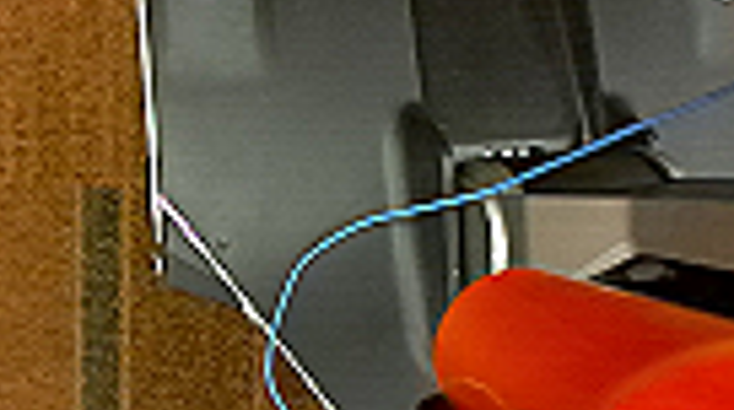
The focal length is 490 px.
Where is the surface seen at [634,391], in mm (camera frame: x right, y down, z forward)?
(46, 32, 84)

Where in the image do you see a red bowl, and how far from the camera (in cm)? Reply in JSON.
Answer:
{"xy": [617, 358], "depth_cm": 9.2}

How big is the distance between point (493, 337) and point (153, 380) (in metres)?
0.667

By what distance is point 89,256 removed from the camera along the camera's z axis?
0.643 m

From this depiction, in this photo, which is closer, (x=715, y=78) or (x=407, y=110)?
(x=407, y=110)

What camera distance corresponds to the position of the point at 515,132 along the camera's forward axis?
18.67 inches

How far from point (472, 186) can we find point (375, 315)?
0.131m

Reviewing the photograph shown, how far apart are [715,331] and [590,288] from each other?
40 mm

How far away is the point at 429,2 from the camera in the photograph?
0.473m

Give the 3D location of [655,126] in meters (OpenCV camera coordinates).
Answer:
(0.299, -0.081, 0.506)

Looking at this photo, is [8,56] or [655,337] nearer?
[655,337]

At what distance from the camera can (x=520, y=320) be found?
124 mm

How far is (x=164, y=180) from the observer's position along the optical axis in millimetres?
382

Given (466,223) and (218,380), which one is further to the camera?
(218,380)

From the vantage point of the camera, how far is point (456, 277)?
39.3 centimetres

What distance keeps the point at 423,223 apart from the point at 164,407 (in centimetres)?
49.5

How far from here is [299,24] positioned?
41.4cm

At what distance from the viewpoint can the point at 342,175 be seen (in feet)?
1.329
